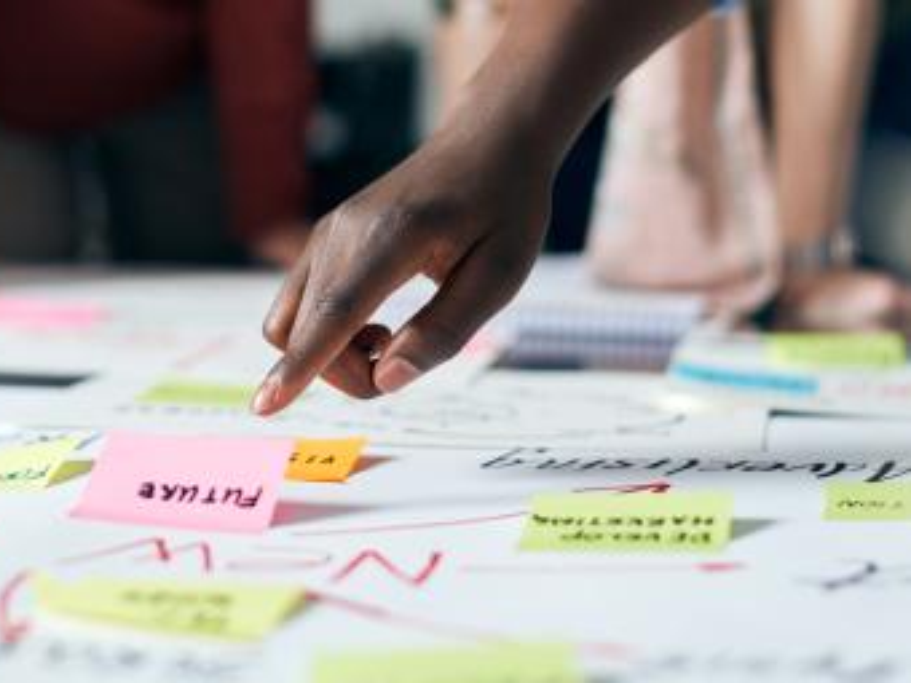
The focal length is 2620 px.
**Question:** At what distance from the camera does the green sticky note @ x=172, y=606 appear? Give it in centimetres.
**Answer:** around 85.9 centimetres

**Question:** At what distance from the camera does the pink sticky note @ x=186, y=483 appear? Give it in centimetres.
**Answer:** around 99.1 centimetres

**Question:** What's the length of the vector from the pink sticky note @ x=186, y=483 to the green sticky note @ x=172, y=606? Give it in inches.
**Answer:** around 5.4 inches

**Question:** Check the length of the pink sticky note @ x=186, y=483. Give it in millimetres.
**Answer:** around 74 millimetres

